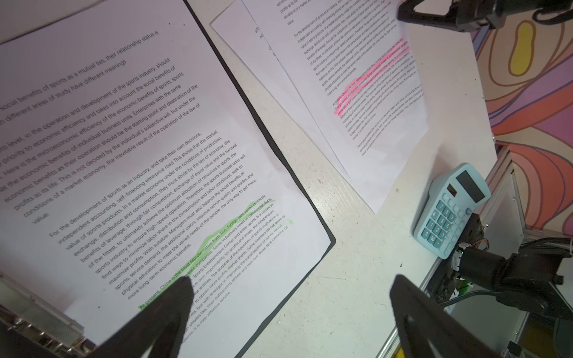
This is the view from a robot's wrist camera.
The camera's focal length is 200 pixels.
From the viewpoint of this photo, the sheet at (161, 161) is 173 millimeters away.
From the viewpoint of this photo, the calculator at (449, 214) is 353 millimeters away.
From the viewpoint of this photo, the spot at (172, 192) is 178 millimeters away.
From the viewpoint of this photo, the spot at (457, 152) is 388 millimeters away.
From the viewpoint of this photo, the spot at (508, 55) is 401 millimeters away.
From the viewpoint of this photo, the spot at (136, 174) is 165 millimeters away.
